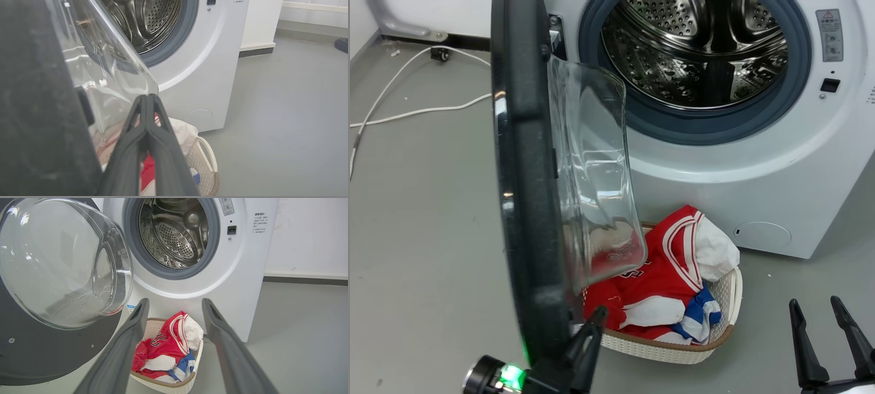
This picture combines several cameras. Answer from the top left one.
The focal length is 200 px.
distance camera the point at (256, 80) 111.0cm.
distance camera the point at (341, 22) 167.4cm.
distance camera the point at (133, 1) 78.7cm.
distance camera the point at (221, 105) 69.2cm.
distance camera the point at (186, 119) 68.4cm.
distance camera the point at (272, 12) 121.4cm.
